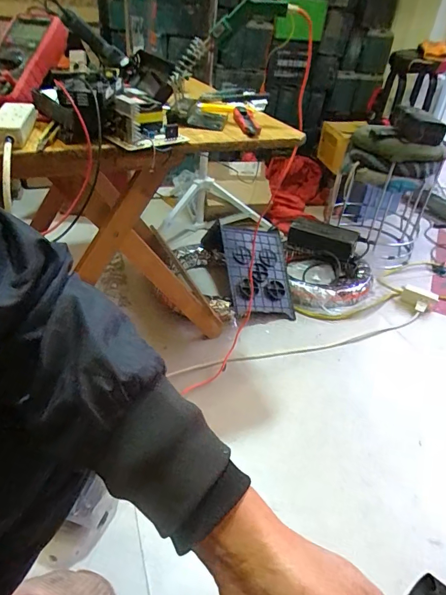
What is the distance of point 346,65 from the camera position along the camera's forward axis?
5.268ft

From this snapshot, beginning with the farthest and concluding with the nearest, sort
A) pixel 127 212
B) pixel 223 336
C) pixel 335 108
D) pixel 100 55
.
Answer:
pixel 335 108 → pixel 223 336 → pixel 100 55 → pixel 127 212

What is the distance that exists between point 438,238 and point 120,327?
5.344 ft

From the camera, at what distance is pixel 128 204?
0.707 m

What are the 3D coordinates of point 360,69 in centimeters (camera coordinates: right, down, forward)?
(55.0, -91.3, 160.3)

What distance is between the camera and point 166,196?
1.699 m

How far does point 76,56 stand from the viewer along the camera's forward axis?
758mm

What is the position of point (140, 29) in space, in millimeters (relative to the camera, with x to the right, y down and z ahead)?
(-181, -588, 866)

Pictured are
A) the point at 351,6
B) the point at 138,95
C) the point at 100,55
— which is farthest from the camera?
the point at 351,6

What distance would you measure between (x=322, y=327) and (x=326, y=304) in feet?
0.236

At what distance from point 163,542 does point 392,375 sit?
0.664 metres

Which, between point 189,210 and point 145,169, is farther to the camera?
point 189,210

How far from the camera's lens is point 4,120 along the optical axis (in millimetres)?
516

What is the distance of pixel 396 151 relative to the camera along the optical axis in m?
1.197

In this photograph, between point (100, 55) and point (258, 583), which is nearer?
point (258, 583)

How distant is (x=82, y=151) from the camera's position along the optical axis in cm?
53.6

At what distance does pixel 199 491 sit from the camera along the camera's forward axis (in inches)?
9.90

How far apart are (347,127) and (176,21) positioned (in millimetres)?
743

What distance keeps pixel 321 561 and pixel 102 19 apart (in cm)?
164.3

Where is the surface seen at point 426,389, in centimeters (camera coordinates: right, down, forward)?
(49.3, 22.2, 98.5)

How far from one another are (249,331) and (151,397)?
0.841 metres

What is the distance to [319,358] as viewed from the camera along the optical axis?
1038 mm

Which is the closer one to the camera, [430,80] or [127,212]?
[127,212]
